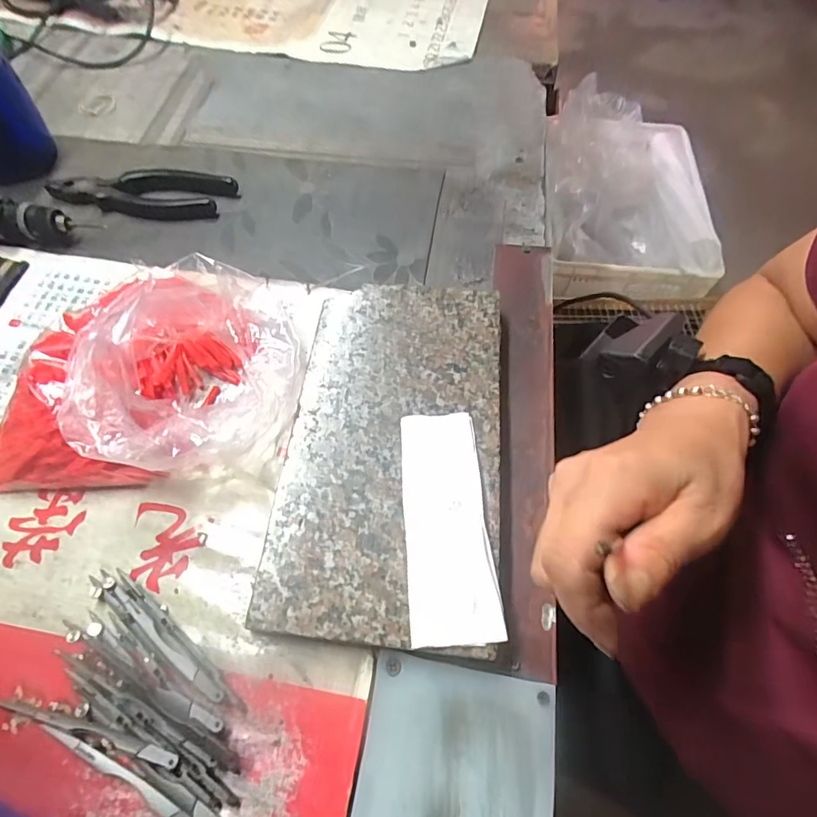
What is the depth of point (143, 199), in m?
0.418
